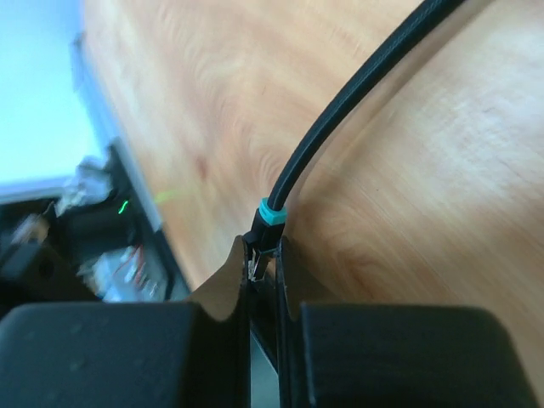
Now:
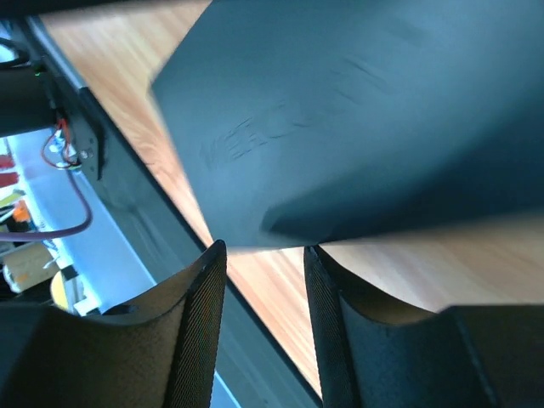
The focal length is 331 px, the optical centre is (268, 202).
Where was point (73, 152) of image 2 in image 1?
[145, 274]
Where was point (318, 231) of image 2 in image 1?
moved
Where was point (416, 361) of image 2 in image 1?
on the gripper
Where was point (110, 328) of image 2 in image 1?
on the gripper
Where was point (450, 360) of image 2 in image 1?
on the gripper
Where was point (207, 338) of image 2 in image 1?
on the gripper
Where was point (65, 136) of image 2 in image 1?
[140, 260]
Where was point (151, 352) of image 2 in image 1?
on the gripper
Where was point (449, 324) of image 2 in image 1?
on the gripper
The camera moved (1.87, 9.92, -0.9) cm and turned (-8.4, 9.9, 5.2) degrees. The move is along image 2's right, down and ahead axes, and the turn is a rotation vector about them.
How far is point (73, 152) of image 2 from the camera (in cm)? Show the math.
Same point in image 1: (145, 274)
Lens distortion: small
Without the rotation = (145, 274) rotated by (8.4, -9.9, -5.2) degrees = (84, 242)
Parallax in y = 242 - 152 = 90 px
Pixels from centre = 242 - 202 = 40 px
Depth = (focal length * move down - pixels from centre * move ahead) / parallax = (331 * 9.92 - 40 * (-0.9)) / 90 = (3283.52 - (-36)) / 90 = 3319.52 / 90 = 36.9 cm
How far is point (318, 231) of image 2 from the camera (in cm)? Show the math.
Same point in image 1: it moved, so can't triangulate
Estimated depth: about 12.6 cm
